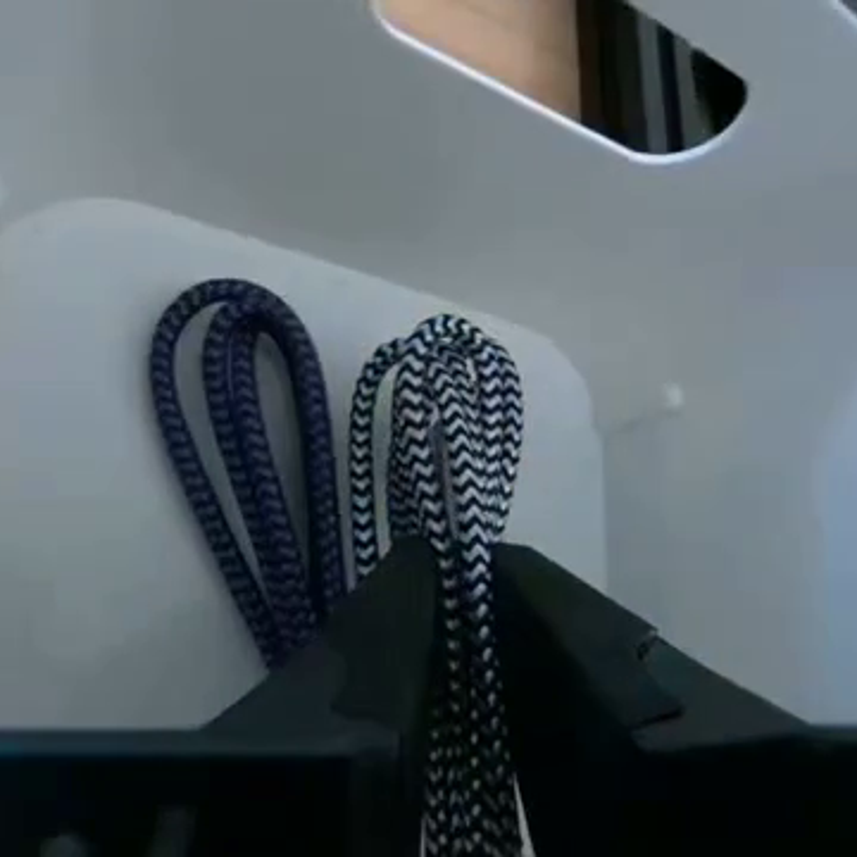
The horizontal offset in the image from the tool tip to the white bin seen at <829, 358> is 6.1 centimetres right.
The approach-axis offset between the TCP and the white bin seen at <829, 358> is 2.8 centimetres.
